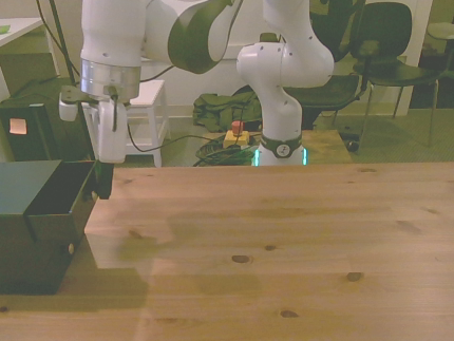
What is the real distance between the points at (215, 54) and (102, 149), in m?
0.215
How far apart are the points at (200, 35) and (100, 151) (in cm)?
21.3
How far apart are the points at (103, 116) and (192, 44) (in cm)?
16.1
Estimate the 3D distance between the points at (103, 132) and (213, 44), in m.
0.201
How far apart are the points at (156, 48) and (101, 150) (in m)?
0.181
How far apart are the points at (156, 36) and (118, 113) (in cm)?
14.0
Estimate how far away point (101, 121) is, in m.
0.547
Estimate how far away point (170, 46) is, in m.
0.597
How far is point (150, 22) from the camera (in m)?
0.602
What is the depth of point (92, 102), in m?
0.604
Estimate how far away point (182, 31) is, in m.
0.576
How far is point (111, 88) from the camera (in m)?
0.578
